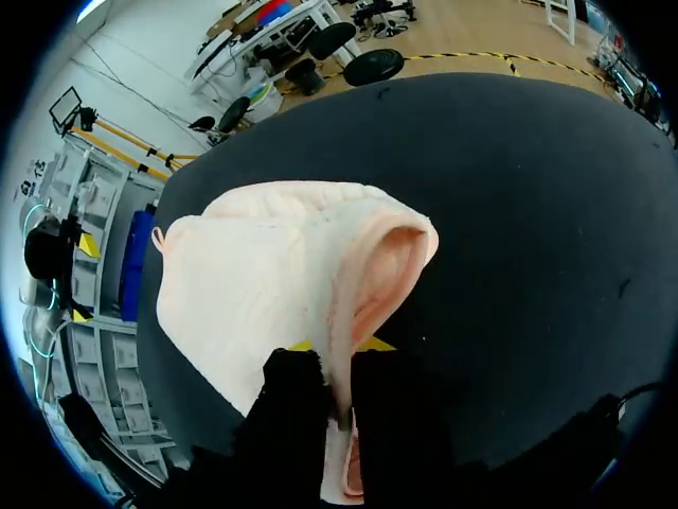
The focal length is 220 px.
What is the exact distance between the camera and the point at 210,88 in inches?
58.93

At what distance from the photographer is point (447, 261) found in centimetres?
12.8

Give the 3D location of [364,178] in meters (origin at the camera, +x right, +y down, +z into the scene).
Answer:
(0.017, -0.059, 0.173)

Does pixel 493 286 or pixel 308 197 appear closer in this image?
pixel 493 286

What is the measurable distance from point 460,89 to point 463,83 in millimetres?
13

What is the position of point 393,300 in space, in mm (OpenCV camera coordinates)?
(26, 25, 113)

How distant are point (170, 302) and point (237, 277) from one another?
0.151 m

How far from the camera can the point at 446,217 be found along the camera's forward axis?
0.135 meters

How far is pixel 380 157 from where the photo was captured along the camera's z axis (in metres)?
0.171

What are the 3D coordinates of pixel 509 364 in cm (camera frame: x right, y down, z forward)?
(9.8, 6.7, 9.3)

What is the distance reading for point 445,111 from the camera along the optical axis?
151 mm

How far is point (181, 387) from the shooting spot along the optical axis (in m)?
0.244

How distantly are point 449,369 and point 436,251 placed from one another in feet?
0.245

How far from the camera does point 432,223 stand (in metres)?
0.139

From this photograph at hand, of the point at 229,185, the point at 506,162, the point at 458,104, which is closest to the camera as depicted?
the point at 506,162

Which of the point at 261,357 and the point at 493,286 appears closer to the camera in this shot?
the point at 493,286

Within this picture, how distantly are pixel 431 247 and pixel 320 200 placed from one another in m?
0.088

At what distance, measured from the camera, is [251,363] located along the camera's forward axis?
14.6cm

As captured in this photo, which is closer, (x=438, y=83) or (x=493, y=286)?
(x=493, y=286)

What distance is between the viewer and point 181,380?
24.7cm

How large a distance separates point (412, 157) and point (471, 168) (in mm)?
47

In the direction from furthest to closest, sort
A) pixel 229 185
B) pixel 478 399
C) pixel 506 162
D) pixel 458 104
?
pixel 229 185 → pixel 458 104 → pixel 506 162 → pixel 478 399

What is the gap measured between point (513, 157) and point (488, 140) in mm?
24
